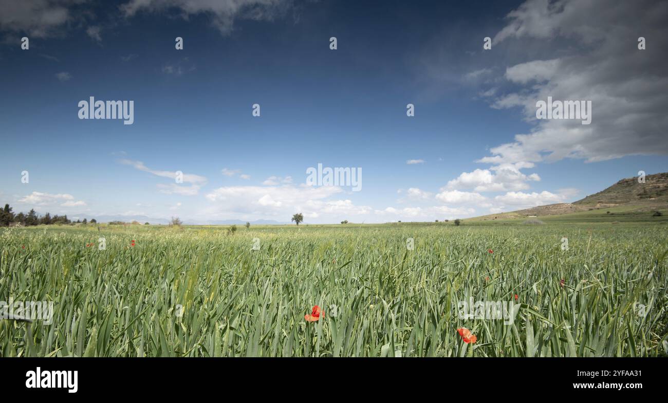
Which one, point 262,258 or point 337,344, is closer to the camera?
point 337,344

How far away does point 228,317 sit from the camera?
1672 mm

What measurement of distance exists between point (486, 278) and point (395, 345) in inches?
82.8

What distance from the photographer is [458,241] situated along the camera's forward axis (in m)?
8.43

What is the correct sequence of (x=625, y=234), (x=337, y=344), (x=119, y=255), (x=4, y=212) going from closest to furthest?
(x=337, y=344)
(x=119, y=255)
(x=625, y=234)
(x=4, y=212)

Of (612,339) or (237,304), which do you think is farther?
(237,304)

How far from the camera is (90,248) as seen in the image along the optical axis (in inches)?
184

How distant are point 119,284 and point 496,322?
329 cm

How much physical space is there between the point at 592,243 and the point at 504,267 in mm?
7226

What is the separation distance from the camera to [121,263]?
339cm

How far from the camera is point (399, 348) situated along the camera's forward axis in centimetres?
139

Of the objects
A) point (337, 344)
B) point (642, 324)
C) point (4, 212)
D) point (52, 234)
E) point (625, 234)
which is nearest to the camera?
point (337, 344)

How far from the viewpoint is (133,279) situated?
276 cm

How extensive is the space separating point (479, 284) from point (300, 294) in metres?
2.08

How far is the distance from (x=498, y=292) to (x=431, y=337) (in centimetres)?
155

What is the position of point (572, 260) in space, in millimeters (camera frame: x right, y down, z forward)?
(4464, 1112, 4617)

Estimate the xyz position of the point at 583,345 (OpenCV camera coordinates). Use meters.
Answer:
(1.36, 0.78, 1.34)

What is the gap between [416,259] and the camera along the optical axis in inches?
159

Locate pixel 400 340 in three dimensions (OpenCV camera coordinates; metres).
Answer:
(0.43, 0.89, 1.58)

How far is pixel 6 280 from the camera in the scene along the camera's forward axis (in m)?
2.35

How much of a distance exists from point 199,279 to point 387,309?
2.30 metres

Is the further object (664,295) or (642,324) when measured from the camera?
(664,295)

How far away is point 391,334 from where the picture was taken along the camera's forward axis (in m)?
1.24
